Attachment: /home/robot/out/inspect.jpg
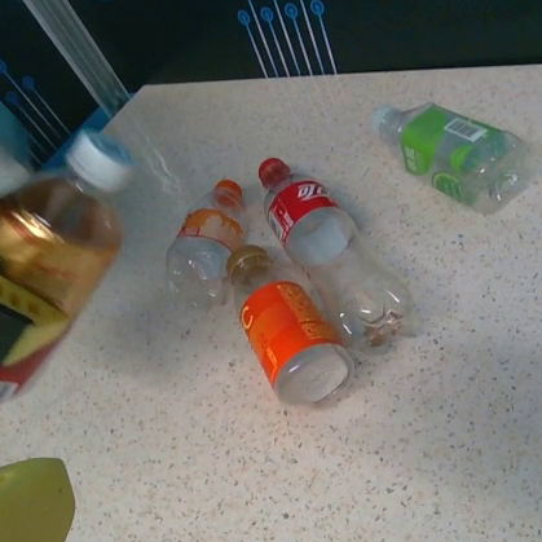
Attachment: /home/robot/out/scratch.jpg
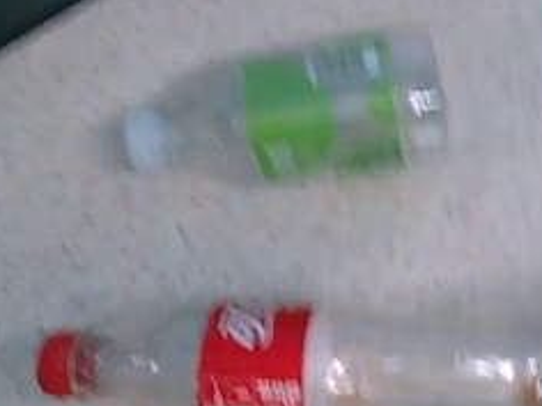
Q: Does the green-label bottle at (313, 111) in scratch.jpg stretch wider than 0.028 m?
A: Yes.
